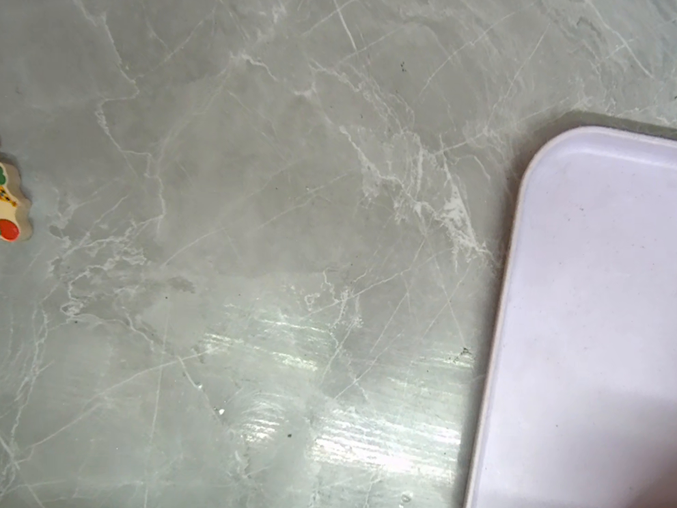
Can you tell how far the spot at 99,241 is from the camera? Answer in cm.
24.8

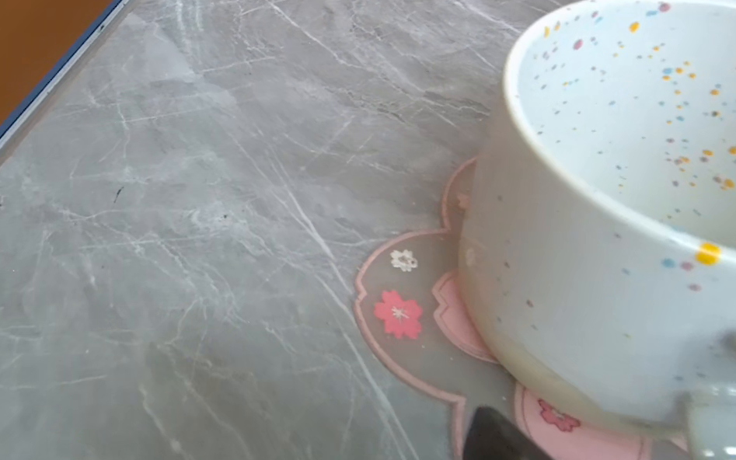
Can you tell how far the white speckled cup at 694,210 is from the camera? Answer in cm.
21.5

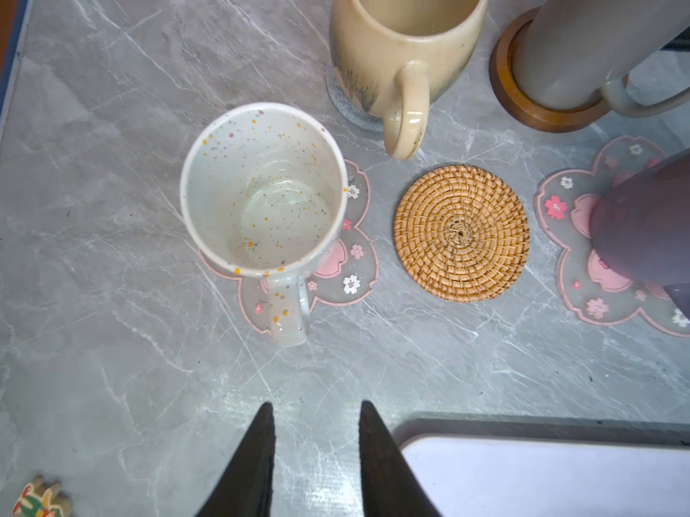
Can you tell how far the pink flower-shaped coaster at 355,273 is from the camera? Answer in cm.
24.2

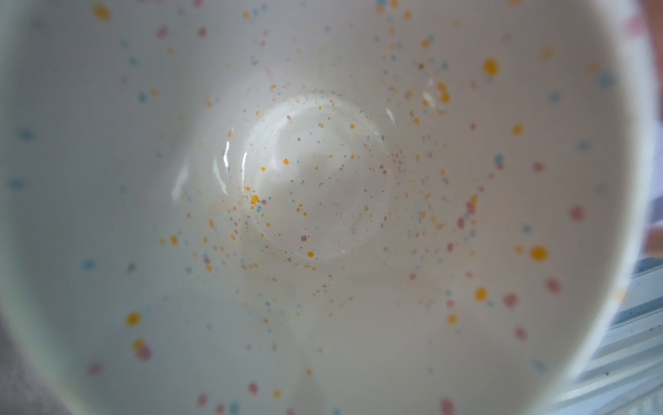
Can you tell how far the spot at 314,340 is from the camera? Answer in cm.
6.4

